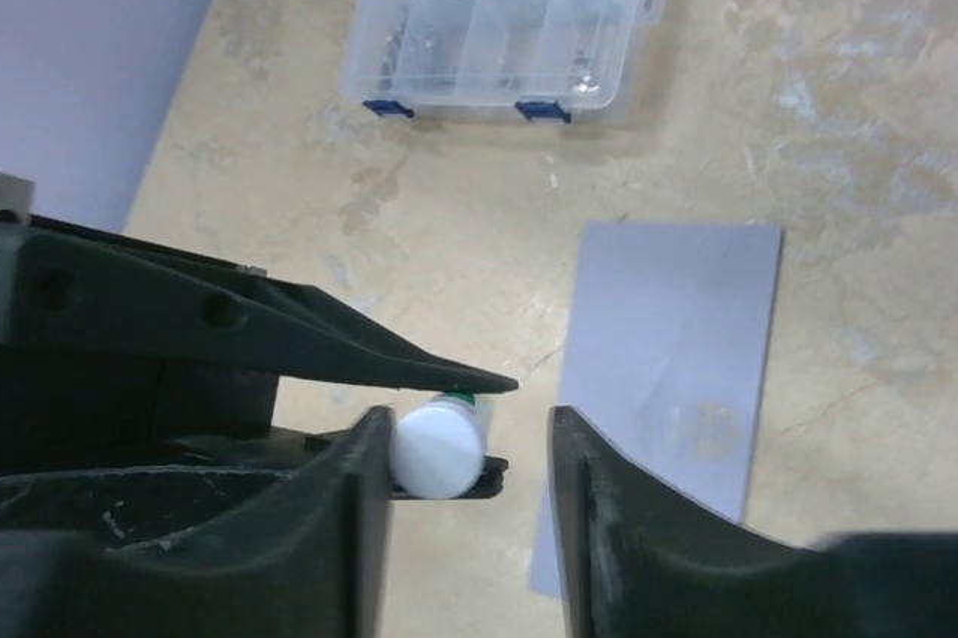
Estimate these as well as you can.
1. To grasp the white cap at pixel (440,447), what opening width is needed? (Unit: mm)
21 millimeters.
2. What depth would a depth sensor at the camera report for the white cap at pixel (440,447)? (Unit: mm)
139 millimeters.
